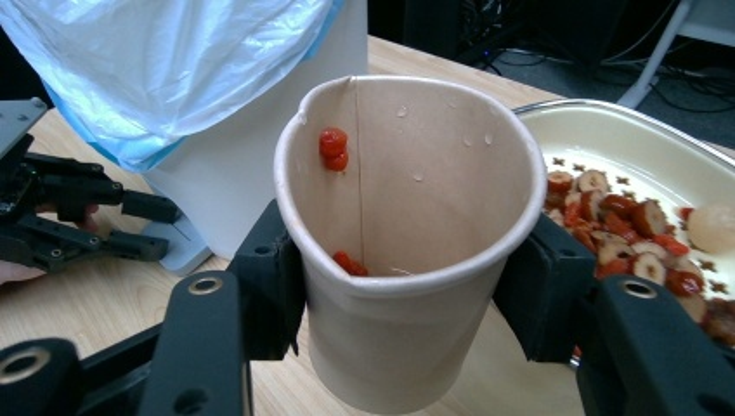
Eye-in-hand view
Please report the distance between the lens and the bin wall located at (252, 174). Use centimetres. about 24.0 cm
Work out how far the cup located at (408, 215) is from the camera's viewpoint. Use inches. about 5.8 in
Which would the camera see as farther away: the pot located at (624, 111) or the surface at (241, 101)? the pot located at (624, 111)
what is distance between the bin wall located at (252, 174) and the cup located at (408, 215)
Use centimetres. about 13.2 cm
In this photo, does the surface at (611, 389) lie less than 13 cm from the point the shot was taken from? yes
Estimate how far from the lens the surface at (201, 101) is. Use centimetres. about 17.4 cm
